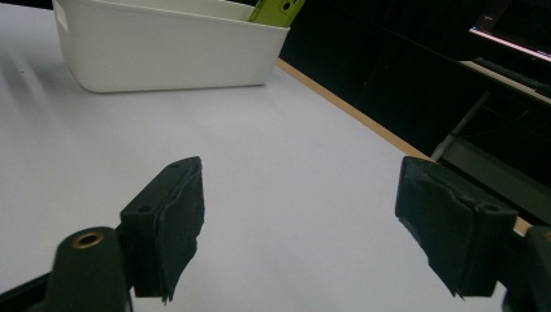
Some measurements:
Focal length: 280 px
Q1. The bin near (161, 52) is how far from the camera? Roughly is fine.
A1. Around 31 centimeters

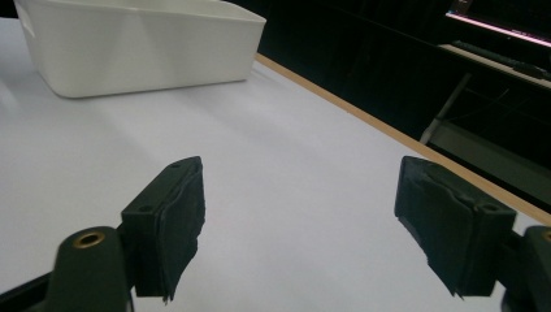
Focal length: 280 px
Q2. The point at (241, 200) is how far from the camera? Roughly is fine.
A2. Around 24 centimeters

